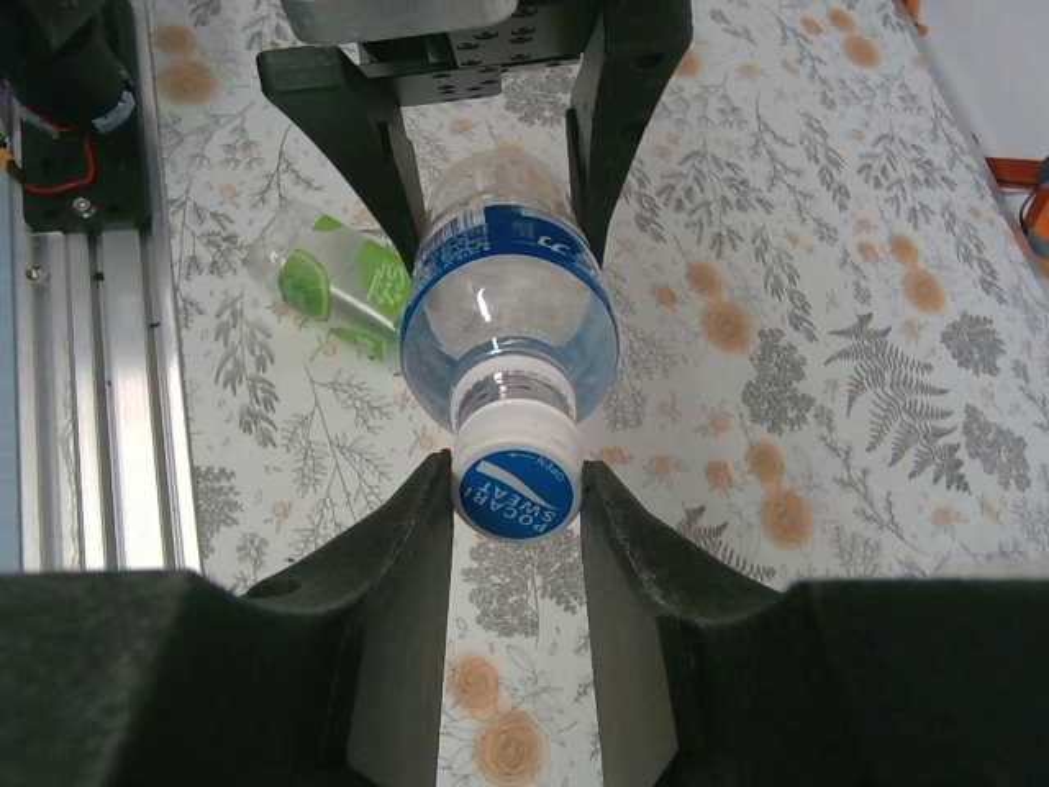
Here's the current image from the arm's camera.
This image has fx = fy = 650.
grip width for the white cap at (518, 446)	2.7 cm
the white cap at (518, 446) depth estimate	13.2 cm
